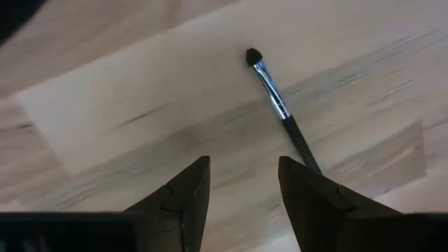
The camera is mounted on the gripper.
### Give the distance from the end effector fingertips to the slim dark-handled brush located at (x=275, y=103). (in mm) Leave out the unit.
34

